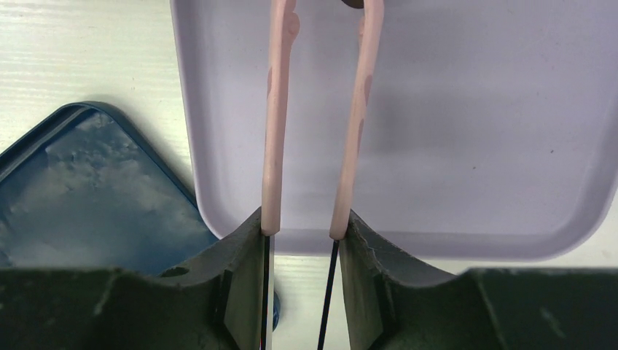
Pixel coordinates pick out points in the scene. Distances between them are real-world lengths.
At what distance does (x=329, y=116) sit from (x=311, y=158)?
25mm

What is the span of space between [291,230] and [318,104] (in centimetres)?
7.7

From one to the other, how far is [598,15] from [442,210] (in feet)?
0.38

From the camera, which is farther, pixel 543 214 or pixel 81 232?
pixel 81 232

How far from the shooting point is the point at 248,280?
88 mm

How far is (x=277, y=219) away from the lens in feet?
0.38

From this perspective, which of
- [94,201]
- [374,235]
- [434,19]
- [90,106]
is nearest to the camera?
[374,235]

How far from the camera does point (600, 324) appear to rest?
3.1cm

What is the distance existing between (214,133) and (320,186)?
0.07m

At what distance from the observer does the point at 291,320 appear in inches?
8.71

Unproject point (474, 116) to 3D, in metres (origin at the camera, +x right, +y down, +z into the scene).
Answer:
(0.086, -0.031, 0.162)

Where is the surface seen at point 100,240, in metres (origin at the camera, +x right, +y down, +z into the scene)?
(-0.135, 0.042, 0.204)

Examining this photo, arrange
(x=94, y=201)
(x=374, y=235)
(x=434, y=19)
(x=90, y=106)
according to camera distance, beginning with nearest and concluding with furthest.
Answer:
1. (x=374, y=235)
2. (x=434, y=19)
3. (x=90, y=106)
4. (x=94, y=201)

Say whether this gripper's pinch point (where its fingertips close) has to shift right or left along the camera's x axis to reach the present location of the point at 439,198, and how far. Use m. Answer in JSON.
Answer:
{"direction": "right", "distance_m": 0.077}

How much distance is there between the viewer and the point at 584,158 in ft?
0.55

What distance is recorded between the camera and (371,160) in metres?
0.17

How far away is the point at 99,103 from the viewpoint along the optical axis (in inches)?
6.78

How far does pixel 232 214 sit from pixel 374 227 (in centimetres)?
8.6

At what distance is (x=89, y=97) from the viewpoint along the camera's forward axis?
174mm

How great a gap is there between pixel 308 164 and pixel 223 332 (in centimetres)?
12.2

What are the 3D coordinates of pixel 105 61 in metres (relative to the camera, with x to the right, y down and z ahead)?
(-0.107, -0.061, 0.166)

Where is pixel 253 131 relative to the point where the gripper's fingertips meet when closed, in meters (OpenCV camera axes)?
(-0.028, -0.041, 0.024)

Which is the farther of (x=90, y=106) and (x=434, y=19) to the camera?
(x=90, y=106)

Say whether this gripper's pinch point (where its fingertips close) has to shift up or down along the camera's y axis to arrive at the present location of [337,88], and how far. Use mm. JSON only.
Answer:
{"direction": "up", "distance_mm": 62}

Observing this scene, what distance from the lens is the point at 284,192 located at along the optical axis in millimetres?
185

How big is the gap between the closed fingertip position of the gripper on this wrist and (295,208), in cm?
3.9

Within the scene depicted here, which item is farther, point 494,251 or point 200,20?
point 494,251
